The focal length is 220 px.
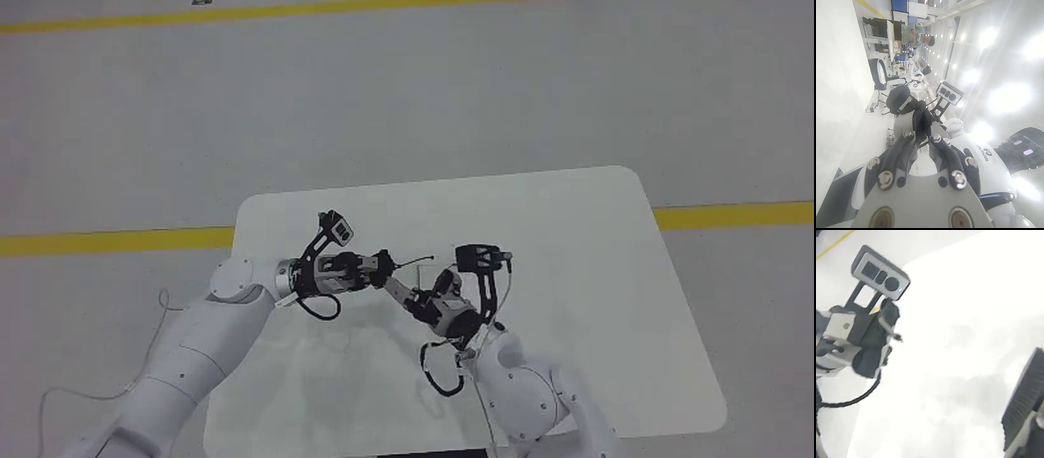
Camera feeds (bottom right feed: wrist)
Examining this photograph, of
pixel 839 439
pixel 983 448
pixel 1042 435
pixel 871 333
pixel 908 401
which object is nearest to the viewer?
pixel 1042 435

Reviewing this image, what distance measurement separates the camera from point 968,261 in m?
0.472

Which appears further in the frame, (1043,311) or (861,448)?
(861,448)

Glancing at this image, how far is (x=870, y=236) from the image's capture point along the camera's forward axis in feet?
8.932

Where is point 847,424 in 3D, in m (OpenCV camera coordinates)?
(-0.728, 0.704, 1.818)

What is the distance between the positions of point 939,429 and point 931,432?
0.021m

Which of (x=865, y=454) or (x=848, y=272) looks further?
(x=848, y=272)

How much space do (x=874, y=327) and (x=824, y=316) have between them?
2.28 inches

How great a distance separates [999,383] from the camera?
1.110ft

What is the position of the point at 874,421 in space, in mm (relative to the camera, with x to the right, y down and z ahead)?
(-134, 185, 500)

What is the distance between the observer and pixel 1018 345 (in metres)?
0.340

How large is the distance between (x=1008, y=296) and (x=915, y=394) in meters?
0.257

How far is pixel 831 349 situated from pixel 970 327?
11.28 inches

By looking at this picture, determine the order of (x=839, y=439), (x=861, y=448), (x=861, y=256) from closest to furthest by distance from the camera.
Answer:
(x=861, y=256) → (x=861, y=448) → (x=839, y=439)

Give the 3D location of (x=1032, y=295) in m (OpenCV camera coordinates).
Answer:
(0.159, -0.075, 0.352)

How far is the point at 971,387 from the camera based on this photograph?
0.368 m

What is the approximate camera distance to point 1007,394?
326 mm

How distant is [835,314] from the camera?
0.546 ft

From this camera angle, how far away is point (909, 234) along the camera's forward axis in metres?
2.082

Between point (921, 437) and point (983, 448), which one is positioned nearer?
point (983, 448)

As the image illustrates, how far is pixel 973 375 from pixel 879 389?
262mm

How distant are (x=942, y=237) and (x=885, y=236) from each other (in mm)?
984

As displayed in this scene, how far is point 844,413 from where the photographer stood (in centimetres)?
192.6
